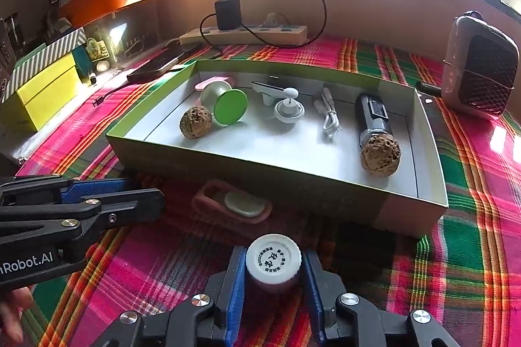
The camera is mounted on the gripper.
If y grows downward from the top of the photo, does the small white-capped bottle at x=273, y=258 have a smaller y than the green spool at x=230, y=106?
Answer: No.
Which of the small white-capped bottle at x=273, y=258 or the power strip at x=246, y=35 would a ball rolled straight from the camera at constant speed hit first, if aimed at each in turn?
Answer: The small white-capped bottle.
